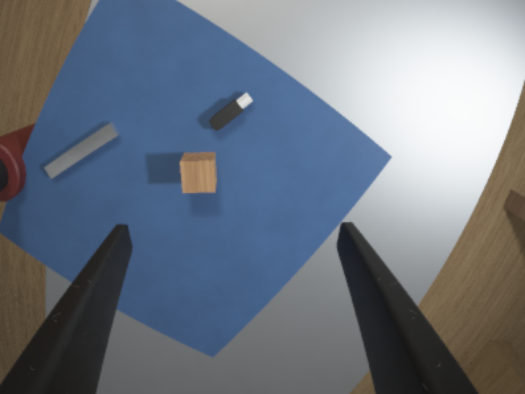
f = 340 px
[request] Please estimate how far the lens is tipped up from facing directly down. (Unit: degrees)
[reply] 23
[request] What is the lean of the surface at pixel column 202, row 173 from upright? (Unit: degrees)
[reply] 90
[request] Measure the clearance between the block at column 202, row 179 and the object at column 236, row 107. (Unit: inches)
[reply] 1.1
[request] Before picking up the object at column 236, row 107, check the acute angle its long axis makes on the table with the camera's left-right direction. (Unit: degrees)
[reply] 37
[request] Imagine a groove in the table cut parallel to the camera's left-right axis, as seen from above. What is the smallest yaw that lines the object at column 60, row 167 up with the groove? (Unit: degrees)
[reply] 27
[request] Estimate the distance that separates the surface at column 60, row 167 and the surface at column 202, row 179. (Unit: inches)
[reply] 7.6
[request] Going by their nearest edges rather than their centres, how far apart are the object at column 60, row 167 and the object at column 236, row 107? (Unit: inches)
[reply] 4.4
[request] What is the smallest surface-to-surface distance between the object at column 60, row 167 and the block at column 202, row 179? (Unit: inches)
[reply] 3.3
